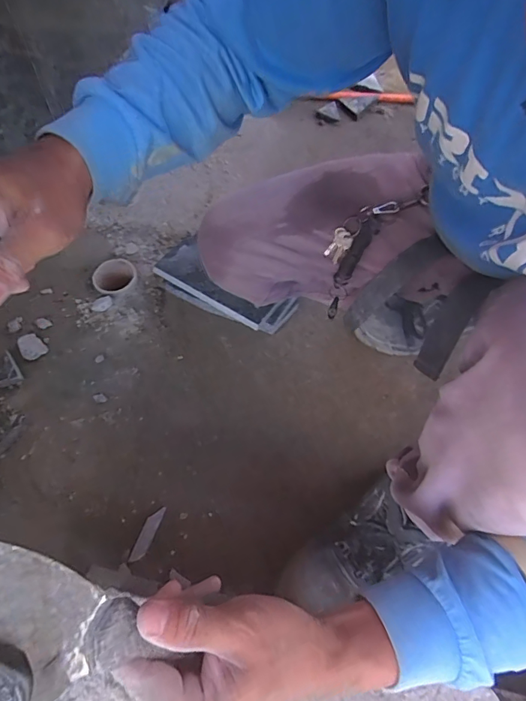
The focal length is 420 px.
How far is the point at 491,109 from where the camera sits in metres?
0.238

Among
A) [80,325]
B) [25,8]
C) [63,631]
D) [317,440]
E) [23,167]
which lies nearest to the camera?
[63,631]

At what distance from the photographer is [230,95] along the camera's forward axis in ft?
1.241

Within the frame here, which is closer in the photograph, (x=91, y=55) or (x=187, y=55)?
(x=187, y=55)

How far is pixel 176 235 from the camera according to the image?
91.9 centimetres

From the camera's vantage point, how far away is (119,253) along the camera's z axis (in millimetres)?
867

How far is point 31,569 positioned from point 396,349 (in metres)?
0.665

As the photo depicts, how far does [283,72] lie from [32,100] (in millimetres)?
694

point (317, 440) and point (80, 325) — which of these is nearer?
point (317, 440)

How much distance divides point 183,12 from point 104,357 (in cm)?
53.8

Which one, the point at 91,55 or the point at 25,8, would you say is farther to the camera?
the point at 91,55

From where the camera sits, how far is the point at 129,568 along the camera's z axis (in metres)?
0.555

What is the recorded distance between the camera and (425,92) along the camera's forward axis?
0.285m

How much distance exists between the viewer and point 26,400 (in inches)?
27.08

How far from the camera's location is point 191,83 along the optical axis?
33.8 cm

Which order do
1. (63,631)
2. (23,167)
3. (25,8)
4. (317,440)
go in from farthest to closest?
1. (25,8)
2. (317,440)
3. (23,167)
4. (63,631)

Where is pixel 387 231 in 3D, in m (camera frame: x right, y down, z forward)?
(0.146, -0.140, 0.498)

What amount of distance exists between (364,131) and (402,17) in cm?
99.3

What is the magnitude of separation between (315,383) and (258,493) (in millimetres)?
216

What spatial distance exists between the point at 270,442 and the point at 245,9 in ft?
1.768

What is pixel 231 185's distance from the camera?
40.46 inches

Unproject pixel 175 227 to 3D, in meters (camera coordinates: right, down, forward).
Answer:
(-0.193, -0.271, 0.932)

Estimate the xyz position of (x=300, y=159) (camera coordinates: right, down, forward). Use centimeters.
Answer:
(9.9, -50.8, 113.0)
